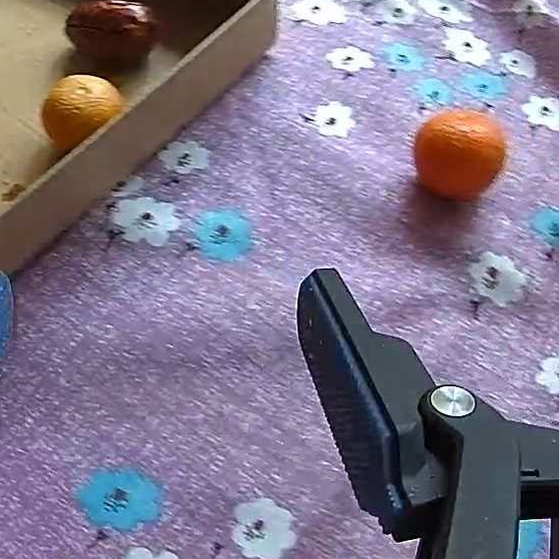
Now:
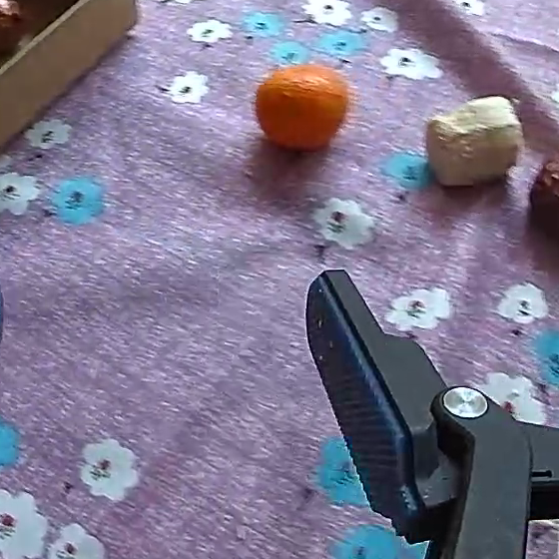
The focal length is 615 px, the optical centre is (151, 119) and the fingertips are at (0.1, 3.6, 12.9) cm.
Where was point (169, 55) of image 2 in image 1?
[309, 81]
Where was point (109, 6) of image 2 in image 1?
[255, 23]
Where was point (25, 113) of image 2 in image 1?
[162, 133]
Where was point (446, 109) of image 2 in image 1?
out of view
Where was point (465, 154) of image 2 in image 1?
out of view
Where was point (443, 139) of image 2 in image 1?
out of view
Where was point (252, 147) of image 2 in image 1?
[405, 191]
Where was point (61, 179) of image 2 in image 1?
[203, 209]
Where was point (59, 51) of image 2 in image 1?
[206, 68]
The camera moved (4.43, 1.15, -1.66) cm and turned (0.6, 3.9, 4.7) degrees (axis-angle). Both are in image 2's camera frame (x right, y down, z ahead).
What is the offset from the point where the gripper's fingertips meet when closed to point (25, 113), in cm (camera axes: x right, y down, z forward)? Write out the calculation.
Match in image 1: (162, 133)
Lens distortion: small
With the camera's turn undone = (162, 133) rotated by (-0.6, -3.9, -4.7) degrees = (122, 140)
Disparity in x = 122 - 25 = 97 px
Pixels from centre = 122 - 151 = -29 px
Depth = (focal length * move right - pixels from centre * move ahead) / disparity = (615 * 4.43 - (-29) * (-1.66)) / 97 = (2724.45 - 48.14) / 97 = 2676.31 / 97 = 27.6 cm
Right of the camera = (x - centre x) * depth / focal length = (25 - 151) * 27.6 / 615 = -5.7 cm
Down from the camera = (y - centre y) * depth / focal length = (113 - 119) * 27.6 / 615 = -0.3 cm
Offset = (right, down, depth) - fingertips = (-5.7, -0.3, 27.6) - (0.1, 3.6, 12.9) = (-5.8, -3.9, 14.7) cm
Between the fingers? no
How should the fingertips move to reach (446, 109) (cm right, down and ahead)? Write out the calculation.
Match in image 1: out of view, so can't triangulate
Estimated depth ~ 23.9 cm
Right of the camera ~ 12.5 cm
Down from the camera ~ -0.4 cm
Offset = (right, down, depth) - fingertips = (12.5, -0.4, 23.9) - (0.1, 3.6, 12.9) = (12.4, -4.0, 11.0) cm
Between the fingers? no
